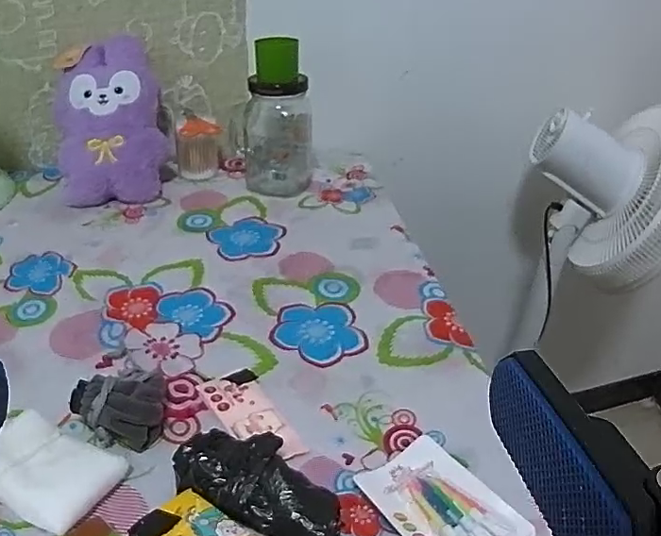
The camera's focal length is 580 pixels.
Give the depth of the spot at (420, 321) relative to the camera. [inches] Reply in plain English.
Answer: The distance from the camera to the spot at (420, 321) is 19.8in.
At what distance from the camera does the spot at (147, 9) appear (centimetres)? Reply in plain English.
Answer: The camera is separated from the spot at (147, 9) by 68.1cm.
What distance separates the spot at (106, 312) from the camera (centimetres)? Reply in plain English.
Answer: From the viewpoint of this photo, the spot at (106, 312) is 48.2cm away.
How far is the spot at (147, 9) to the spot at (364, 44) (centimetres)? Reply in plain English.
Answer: The real-world distance between the spot at (147, 9) and the spot at (364, 44) is approximately 30.0cm.
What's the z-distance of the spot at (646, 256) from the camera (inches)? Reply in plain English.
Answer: From the lens, the spot at (646, 256) is about 27.0in away.
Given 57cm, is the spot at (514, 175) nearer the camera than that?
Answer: nope
